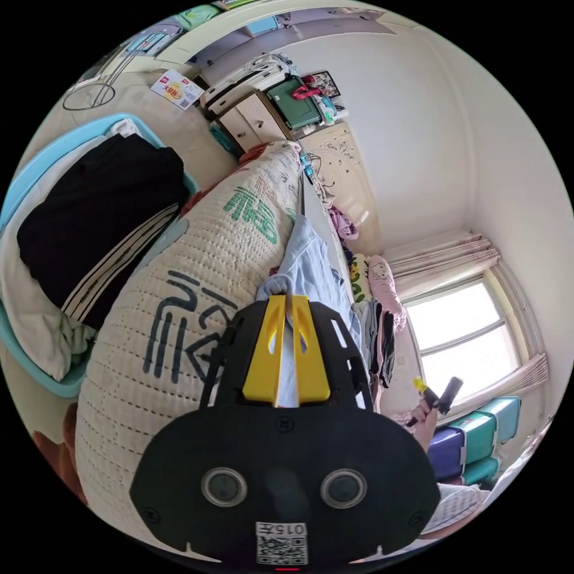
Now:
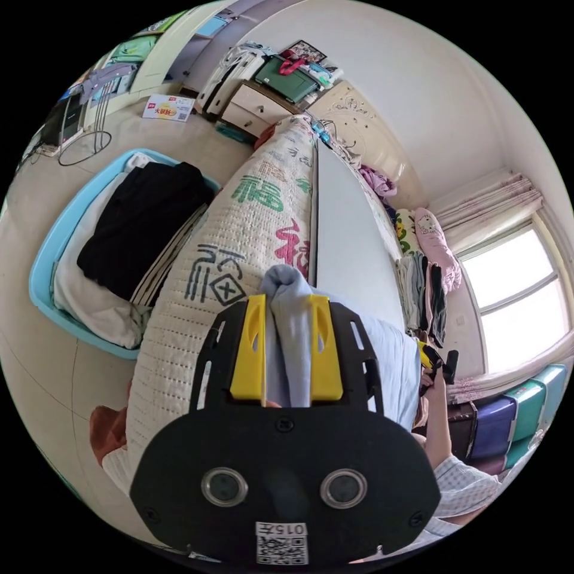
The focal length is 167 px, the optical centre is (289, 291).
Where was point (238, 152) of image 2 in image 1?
[221, 159]
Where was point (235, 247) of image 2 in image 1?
[224, 288]
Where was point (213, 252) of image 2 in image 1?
[192, 290]
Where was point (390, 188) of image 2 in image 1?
[352, 232]
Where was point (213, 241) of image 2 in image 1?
[194, 270]
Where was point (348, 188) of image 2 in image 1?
[322, 227]
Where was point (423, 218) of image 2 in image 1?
[377, 265]
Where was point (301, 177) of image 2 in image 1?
[289, 207]
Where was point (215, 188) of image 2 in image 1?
[192, 189]
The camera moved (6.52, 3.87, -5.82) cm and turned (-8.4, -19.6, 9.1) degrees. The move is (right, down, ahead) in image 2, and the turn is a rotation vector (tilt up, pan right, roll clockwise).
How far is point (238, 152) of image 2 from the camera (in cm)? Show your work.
Match in image 1: (221, 159)
Lens distortion: too large to triangulate
Estimated depth: about 109.2 cm
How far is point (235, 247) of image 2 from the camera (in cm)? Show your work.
Match in image 1: (224, 288)
Lens distortion: small
Corrected for the turn = (224, 288) rotated by (8.4, 19.6, -9.1) degrees = (282, 270)
Shift in x = 282 - 235 = 47 px
Pixels from centre = 282 - 289 = -7 px
Depth = (focal length * move right - pixels from centre * move ahead) / shift = (167 * 6.52 - (-7) * (-5.82)) / 47 = (1088.84 - 40.74) / 47 = 1048.1 / 47 = 22.3 cm
